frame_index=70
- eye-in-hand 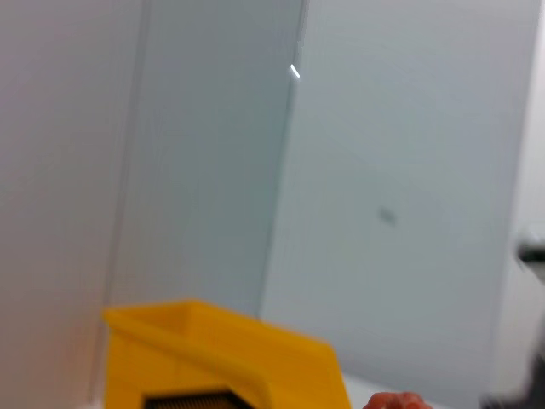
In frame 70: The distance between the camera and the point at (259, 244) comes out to 90.1 cm.
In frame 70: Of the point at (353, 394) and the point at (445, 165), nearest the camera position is the point at (353, 394).
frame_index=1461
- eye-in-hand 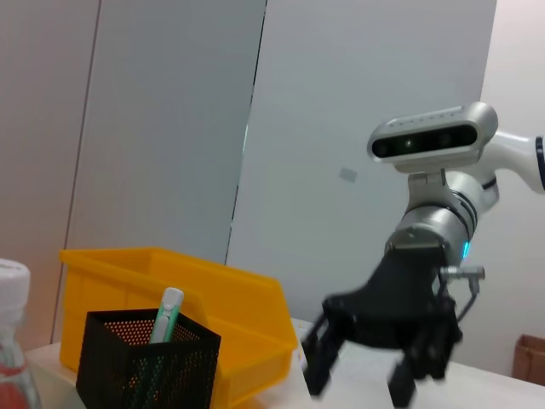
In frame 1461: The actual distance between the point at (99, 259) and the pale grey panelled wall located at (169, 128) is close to 24.8 cm.
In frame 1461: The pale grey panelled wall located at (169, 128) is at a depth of 73.8 cm.
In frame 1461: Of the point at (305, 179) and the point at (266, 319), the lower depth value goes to the point at (266, 319).
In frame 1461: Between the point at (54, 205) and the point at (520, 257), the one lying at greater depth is the point at (520, 257).
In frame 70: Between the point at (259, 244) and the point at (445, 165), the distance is 34.4 cm.
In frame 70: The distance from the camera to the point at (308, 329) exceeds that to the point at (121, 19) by 38.2 cm.
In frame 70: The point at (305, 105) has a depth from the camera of 92.8 cm.
